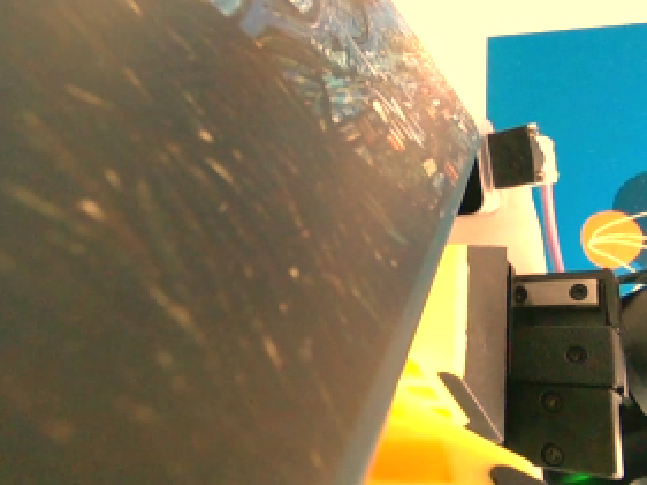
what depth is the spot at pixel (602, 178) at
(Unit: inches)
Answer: 21.8
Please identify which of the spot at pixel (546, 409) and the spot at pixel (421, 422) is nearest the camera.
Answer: spot at pixel (421, 422)
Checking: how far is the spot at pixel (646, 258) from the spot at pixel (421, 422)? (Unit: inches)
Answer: 22.7
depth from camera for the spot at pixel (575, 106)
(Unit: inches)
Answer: 21.8
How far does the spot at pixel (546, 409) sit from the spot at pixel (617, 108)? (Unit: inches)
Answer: 19.7
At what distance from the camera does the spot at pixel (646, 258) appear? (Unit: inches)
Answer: 21.5
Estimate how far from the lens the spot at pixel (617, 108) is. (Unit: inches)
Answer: 21.4
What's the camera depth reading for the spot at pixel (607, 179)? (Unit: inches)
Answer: 21.7
